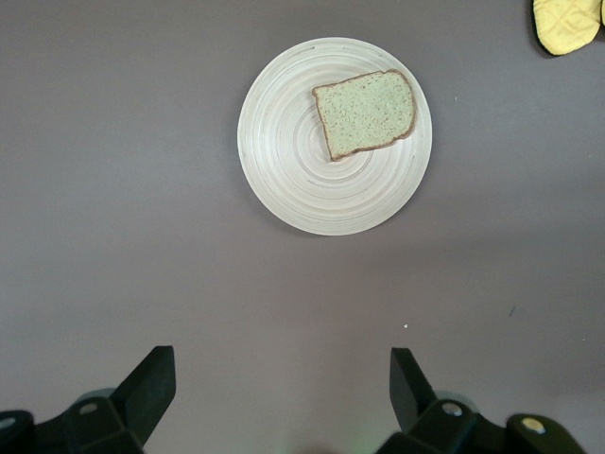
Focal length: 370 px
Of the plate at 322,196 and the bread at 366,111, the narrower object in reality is the bread.
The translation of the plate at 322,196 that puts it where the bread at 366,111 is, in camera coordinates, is 2.6 inches to the right, 5.0 inches up and 1.8 inches back.
